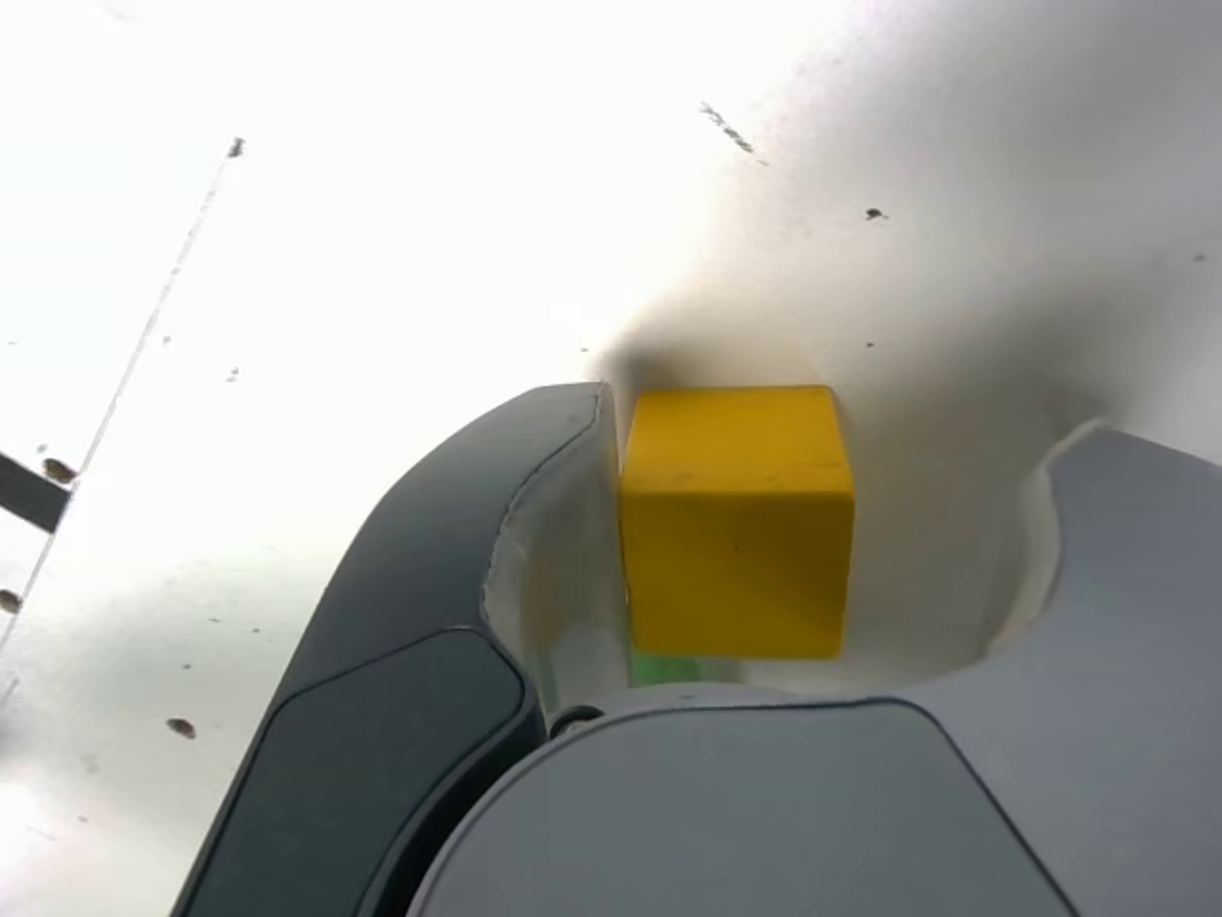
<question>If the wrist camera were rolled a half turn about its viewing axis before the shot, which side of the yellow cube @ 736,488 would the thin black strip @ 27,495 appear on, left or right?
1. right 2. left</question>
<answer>1.</answer>
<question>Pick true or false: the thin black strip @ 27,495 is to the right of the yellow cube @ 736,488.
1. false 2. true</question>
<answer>1.</answer>
